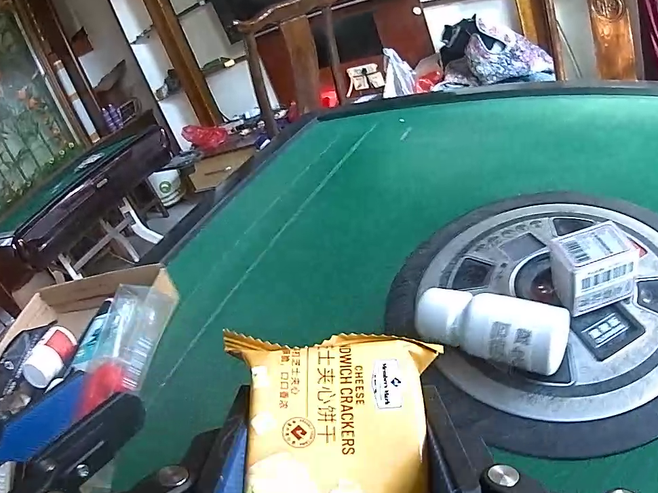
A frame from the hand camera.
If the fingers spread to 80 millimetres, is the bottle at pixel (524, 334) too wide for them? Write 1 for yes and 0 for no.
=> 0
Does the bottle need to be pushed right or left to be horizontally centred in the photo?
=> Left.
